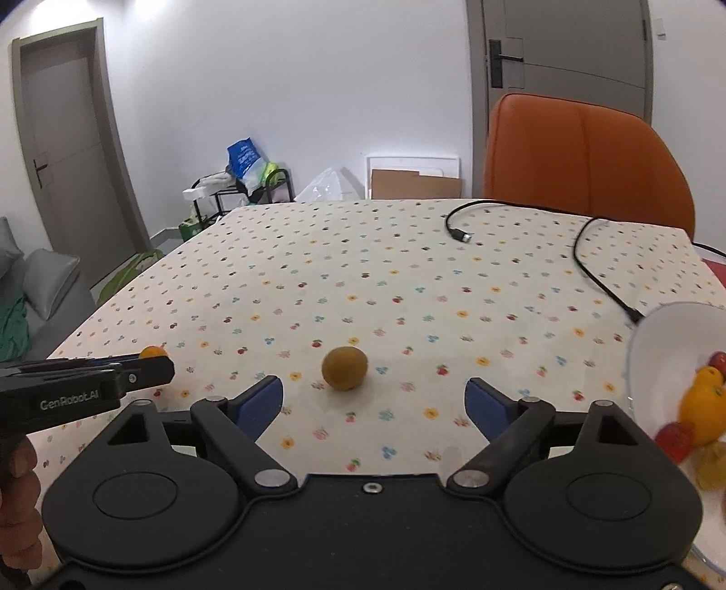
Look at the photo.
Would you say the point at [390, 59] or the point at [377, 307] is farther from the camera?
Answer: the point at [390, 59]
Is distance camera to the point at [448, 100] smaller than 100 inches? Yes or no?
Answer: yes
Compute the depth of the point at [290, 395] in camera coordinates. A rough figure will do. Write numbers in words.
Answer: eight inches
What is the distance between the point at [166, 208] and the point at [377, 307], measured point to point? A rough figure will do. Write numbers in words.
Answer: one hundred five inches
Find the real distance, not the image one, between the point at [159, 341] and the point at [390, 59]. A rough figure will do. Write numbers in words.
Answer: sixty-two inches
